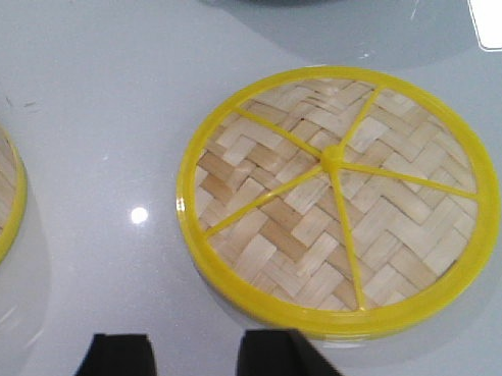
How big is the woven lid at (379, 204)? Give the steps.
Actual size ≈ 21.7 cm
Edge pixels: (177, 191), (498, 212)
Size in pixels = √((498 − 177)² + (212 − 191)²) = 322 px
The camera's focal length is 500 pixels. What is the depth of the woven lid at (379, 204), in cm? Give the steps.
Depth = focal length × actual size ÷ size in pixels = 500 × 21.7 ÷ 322 = 33.7 cm
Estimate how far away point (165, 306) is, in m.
0.355
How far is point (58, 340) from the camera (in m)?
0.353
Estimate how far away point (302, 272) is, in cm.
32.4
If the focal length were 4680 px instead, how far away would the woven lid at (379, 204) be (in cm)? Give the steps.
Depth = focal length × actual size ÷ size in pixels = 4680 × 21.7 ÷ 322 = 315.4 cm
